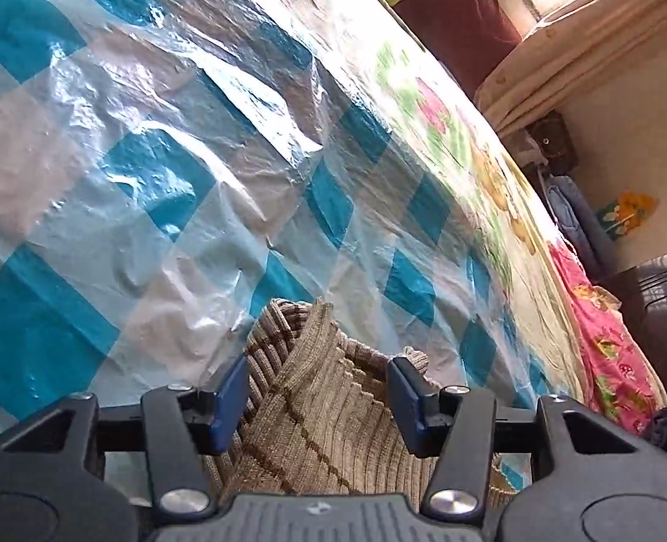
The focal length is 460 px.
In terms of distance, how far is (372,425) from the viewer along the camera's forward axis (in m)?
0.251

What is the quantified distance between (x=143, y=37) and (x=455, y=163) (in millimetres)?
548

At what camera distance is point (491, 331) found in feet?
1.569

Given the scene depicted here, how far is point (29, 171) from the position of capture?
0.520 feet

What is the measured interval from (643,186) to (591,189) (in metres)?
0.272

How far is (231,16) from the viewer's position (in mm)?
326

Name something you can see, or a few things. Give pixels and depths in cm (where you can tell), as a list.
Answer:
- floral bedspread (486, 153)
- blue-and-white checked plastic sheet (99, 110): 19.9 cm

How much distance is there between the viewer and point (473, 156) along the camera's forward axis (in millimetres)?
825

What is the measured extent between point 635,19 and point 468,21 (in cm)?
81.9

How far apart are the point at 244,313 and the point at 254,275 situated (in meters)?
0.028

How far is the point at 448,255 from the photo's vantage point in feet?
1.563

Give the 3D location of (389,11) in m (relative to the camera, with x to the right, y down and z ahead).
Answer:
(0.140, -0.627, 0.980)

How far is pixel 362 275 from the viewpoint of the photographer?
0.354 meters

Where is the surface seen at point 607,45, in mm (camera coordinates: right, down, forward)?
(1246, -1006, 1612)

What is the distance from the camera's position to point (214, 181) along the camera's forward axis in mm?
253

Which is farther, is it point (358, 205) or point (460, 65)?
point (460, 65)

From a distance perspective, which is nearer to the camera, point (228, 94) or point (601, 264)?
point (228, 94)

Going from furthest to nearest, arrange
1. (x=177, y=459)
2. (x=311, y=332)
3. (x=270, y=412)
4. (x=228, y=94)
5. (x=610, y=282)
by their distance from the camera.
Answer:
(x=610, y=282) → (x=228, y=94) → (x=311, y=332) → (x=270, y=412) → (x=177, y=459)
